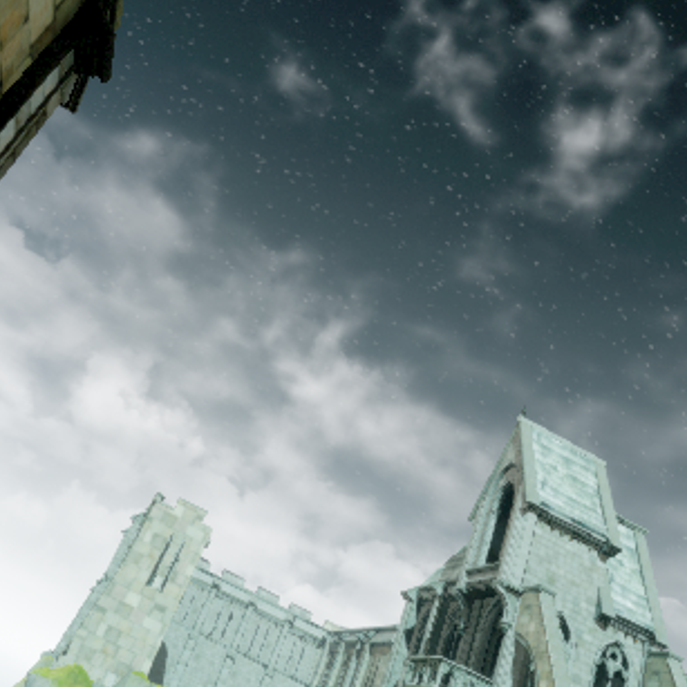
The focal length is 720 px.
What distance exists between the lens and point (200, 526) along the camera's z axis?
51857 millimetres

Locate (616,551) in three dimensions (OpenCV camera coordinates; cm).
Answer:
(1303, 1018, 3552)

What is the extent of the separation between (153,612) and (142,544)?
183 inches

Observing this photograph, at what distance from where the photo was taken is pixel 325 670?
62.5 m

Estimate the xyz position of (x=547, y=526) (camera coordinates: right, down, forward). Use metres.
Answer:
(9.69, 8.99, 35.32)

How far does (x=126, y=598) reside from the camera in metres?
47.9

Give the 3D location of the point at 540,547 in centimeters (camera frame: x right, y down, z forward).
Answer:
(923, 982, 3476)

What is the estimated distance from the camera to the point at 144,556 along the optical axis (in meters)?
49.6

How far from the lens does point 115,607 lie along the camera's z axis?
4731cm

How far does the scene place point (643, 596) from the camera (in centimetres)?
3646

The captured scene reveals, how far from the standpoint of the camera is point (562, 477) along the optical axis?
124 feet

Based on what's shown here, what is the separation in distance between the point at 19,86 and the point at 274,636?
62859mm

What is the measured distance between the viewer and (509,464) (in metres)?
38.5

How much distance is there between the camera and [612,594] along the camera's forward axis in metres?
35.3
